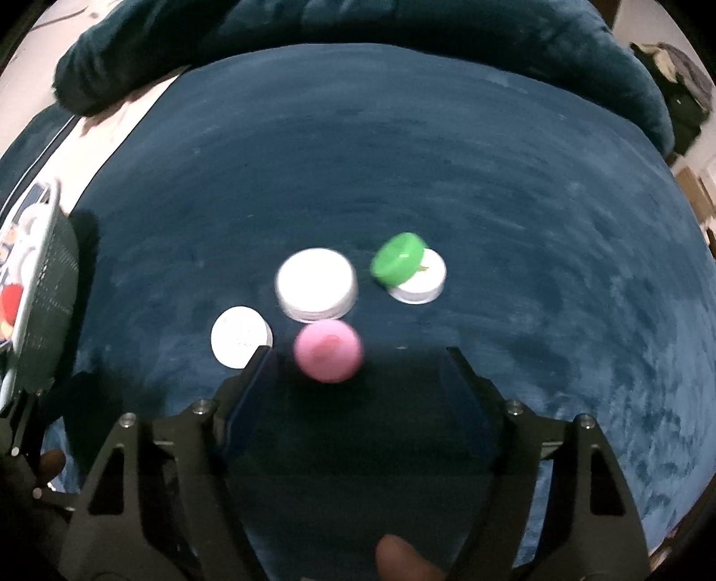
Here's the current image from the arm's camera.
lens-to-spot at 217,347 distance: 4.6 inches.
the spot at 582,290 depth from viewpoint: 5.4 inches.
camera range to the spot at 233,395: 3.2 inches.
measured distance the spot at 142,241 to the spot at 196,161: 3.2 inches.
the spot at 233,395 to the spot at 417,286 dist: 3.5 inches.
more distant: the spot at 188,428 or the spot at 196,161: The spot at 196,161.
